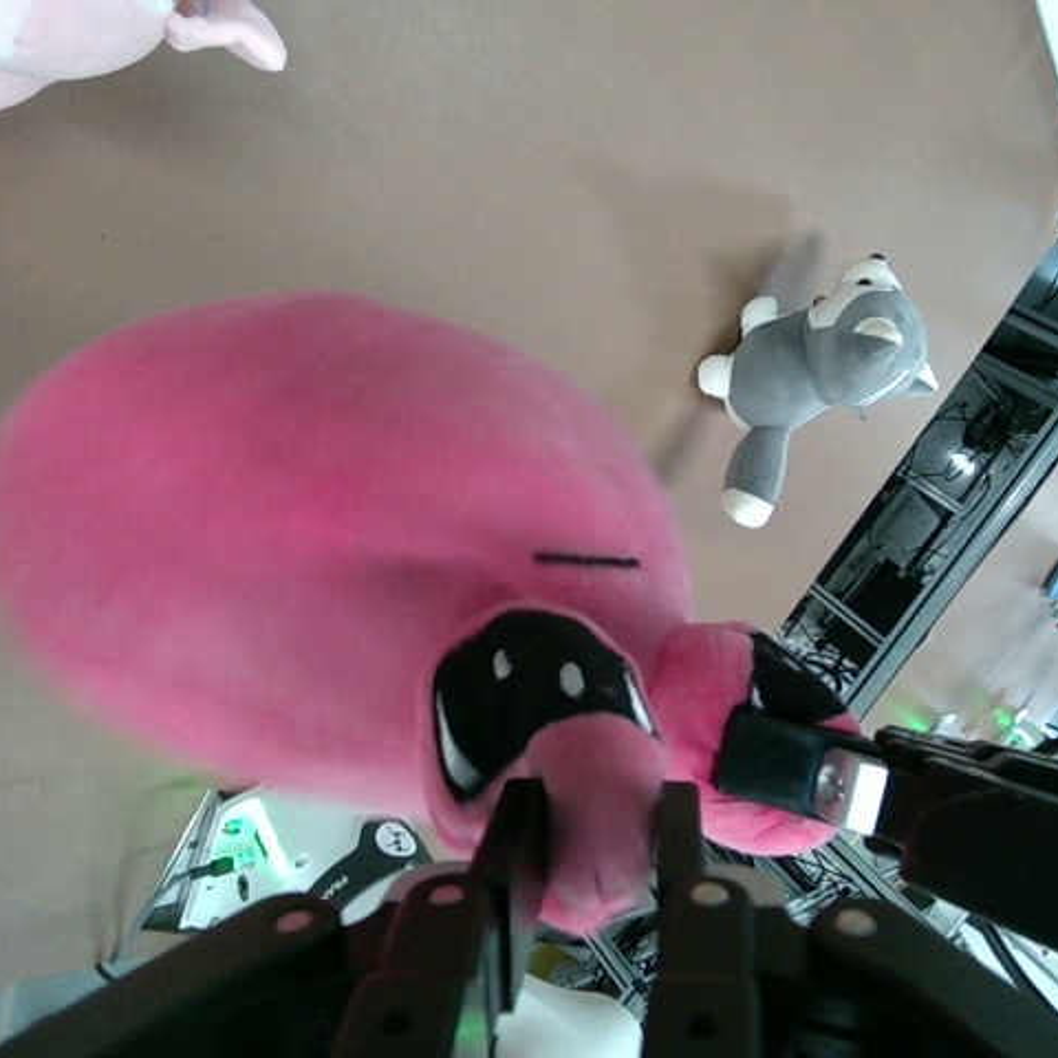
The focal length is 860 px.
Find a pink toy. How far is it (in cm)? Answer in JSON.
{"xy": [322, 541], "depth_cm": 20.3}
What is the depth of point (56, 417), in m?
0.210
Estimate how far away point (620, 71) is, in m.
0.577
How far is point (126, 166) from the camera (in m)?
0.424
